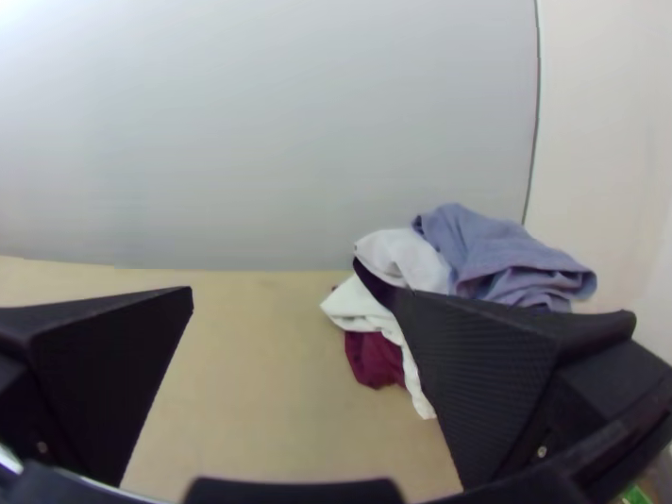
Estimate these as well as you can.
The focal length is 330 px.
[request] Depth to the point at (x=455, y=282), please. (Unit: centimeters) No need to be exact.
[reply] about 33 centimeters
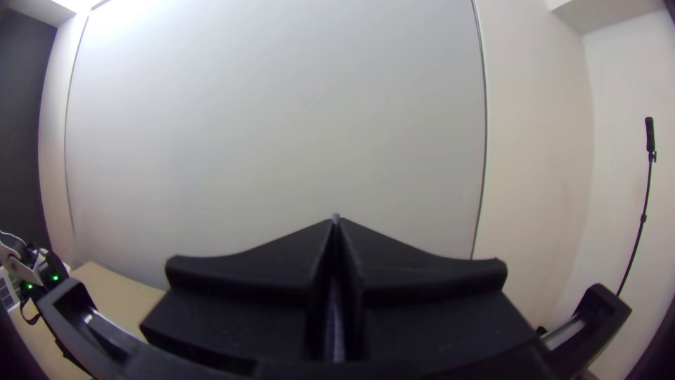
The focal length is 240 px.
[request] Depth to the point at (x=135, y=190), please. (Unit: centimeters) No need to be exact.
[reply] about 64 centimeters
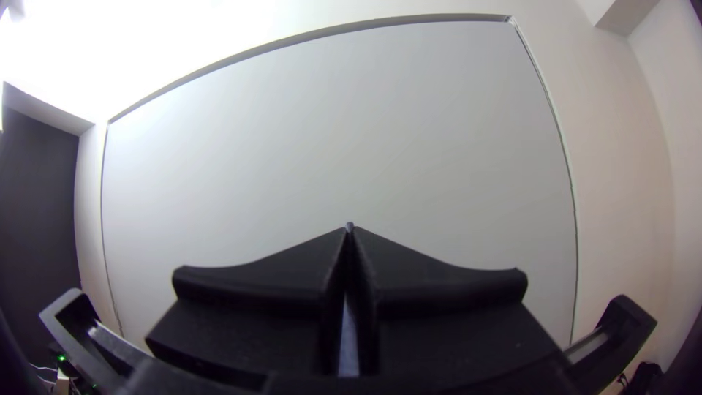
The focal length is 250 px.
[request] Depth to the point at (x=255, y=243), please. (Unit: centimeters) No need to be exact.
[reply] about 61 centimeters
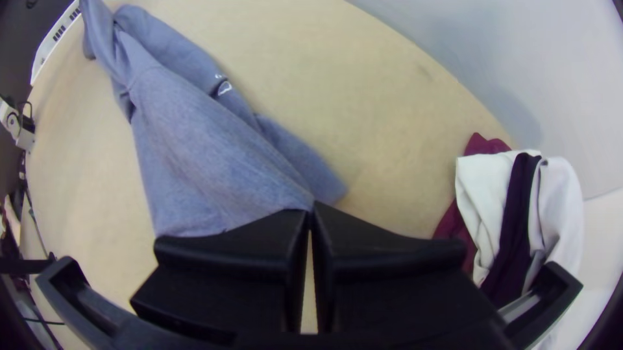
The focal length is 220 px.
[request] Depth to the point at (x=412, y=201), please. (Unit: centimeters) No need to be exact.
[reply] about 23 centimeters
